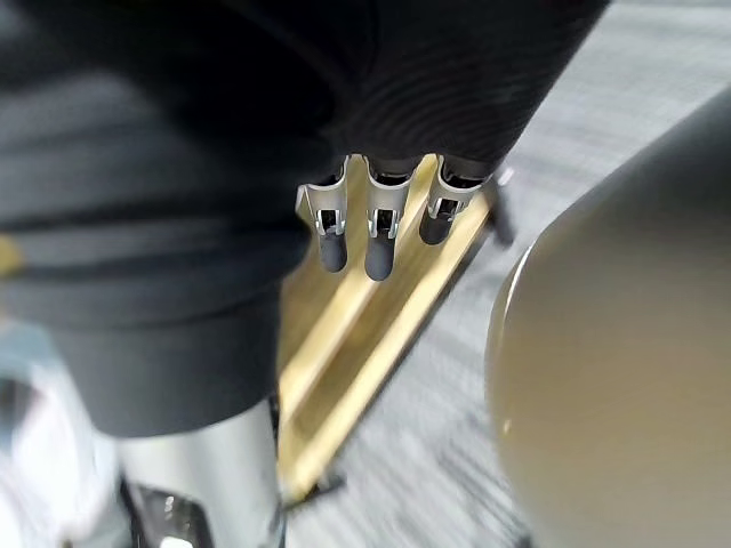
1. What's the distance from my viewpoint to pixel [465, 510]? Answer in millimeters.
Somewhere near 545 millimeters.
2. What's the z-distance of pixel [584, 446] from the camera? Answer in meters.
Around 0.145 meters.
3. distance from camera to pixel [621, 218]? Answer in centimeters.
That's 14.6 centimeters.
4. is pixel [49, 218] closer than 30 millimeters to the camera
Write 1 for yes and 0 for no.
0
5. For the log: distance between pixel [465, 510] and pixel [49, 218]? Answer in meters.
~0.652 meters
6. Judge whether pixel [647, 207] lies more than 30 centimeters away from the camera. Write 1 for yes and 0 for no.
0
